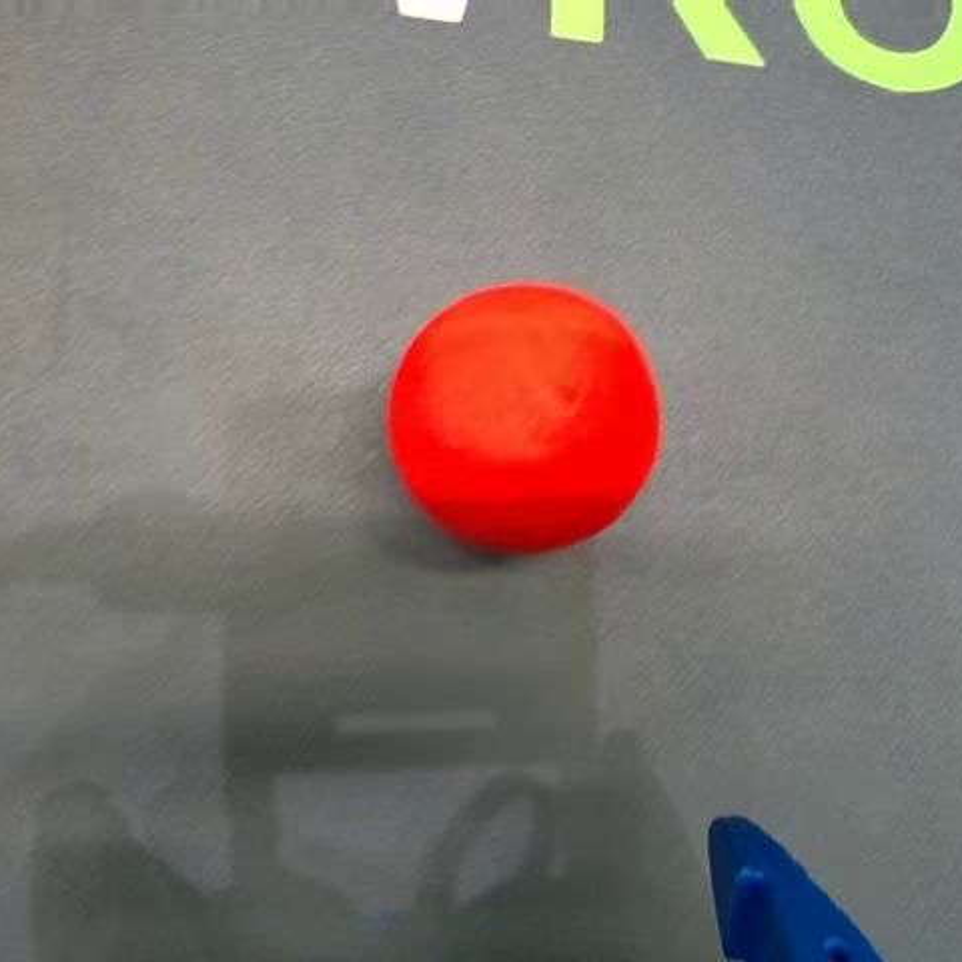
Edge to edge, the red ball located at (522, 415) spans 3.3 cm.
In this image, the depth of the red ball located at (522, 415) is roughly 8.0 cm.
